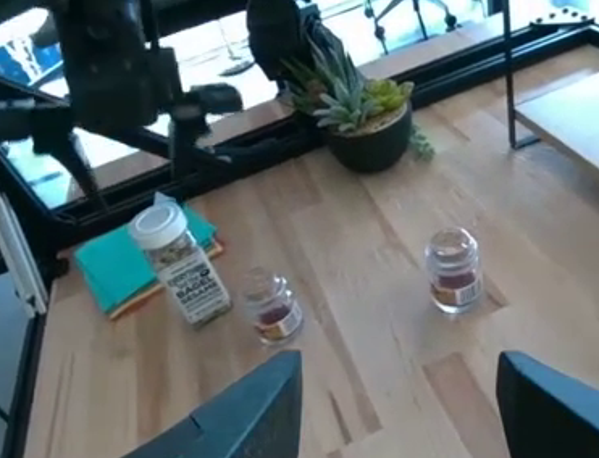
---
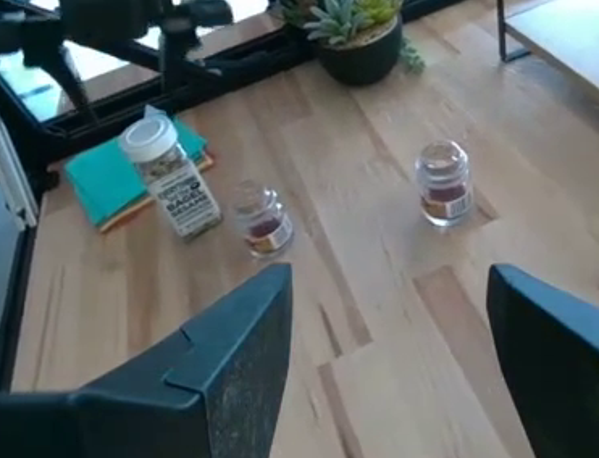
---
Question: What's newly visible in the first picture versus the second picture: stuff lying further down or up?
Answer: up

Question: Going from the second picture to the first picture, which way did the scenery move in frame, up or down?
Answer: down

